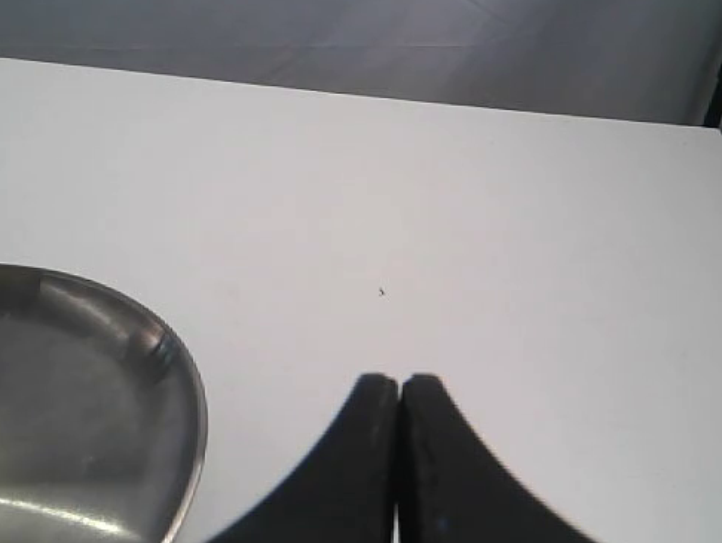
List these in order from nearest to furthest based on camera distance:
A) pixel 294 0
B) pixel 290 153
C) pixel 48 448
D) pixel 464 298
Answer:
pixel 48 448 < pixel 464 298 < pixel 290 153 < pixel 294 0

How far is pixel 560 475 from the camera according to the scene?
0.338 m

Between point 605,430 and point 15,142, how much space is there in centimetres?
43.7

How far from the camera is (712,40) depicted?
899 mm

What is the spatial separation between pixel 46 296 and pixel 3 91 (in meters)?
0.290

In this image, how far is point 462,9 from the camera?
2.889ft

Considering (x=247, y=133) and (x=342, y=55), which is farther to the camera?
(x=342, y=55)

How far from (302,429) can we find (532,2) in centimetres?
69.5

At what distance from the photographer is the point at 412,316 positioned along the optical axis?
422mm

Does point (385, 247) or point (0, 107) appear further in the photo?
point (0, 107)

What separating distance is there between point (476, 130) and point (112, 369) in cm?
38.5

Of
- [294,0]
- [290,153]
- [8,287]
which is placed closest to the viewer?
[8,287]

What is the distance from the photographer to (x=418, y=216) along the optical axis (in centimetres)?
50.8

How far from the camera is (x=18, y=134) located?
0.540 metres

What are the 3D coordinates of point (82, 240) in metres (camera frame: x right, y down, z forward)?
(-0.167, -0.019, 0.449)

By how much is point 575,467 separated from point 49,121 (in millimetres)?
445

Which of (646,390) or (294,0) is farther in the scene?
(294,0)

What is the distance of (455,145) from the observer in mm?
600

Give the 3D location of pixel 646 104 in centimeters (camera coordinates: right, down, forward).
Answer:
(37.5, -21.8, 94.9)

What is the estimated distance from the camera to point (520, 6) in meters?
0.874

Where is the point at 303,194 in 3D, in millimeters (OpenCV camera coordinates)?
(-40, -55, 517)

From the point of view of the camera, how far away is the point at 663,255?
1.616 feet

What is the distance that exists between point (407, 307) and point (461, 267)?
57 mm
